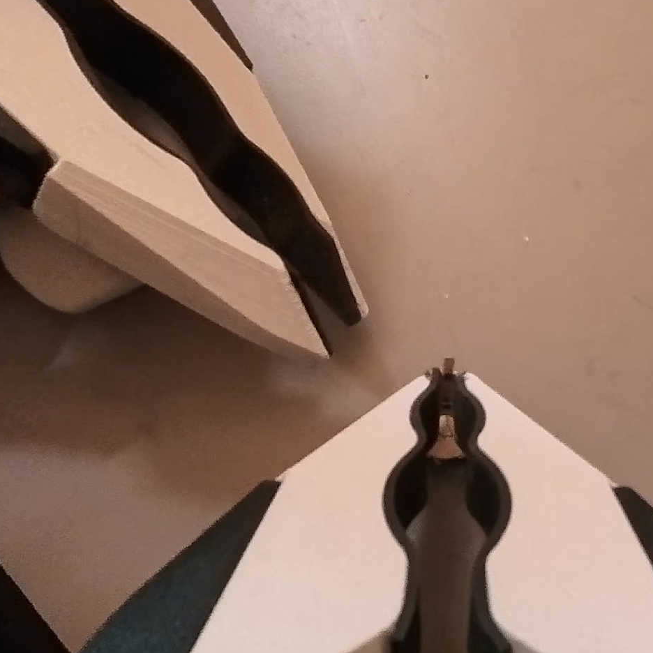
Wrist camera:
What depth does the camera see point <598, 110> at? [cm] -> The camera is 17 cm from point <598, 110>.
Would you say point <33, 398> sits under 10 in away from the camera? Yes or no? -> Yes
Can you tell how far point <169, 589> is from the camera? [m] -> It's about 0.08 m away.
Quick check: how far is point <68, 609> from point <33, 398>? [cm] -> The distance is about 7 cm.
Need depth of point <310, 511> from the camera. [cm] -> Point <310, 511> sits about 9 cm away.
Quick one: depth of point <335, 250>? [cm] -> Close to 15 cm.
